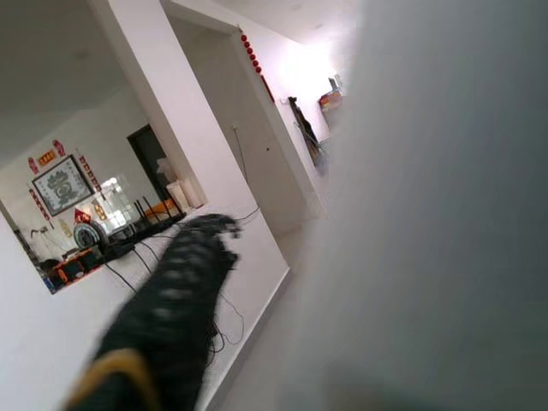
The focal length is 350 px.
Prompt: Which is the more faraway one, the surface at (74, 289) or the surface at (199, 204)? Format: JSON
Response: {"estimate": "surface at (199, 204)"}

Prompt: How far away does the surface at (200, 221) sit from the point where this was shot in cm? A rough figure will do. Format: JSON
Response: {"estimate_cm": 39}

